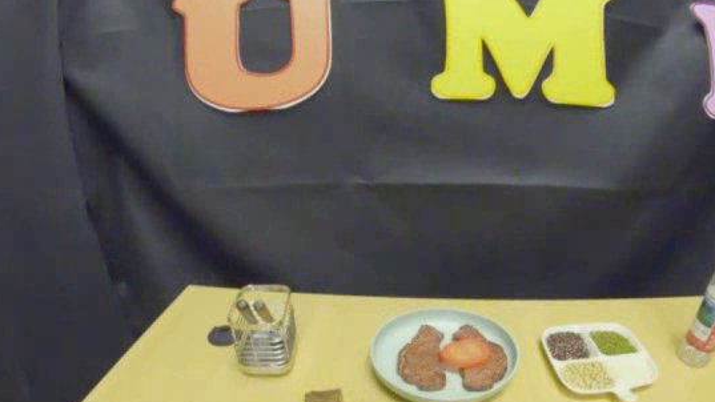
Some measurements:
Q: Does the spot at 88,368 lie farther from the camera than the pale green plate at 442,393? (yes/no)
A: yes
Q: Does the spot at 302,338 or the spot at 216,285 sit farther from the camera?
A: the spot at 216,285
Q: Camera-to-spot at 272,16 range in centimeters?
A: 72.6 cm
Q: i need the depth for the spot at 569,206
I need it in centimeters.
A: 77.6 cm
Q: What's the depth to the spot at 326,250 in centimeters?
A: 83.3 cm
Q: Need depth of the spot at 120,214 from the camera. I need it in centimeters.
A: 80.9 cm
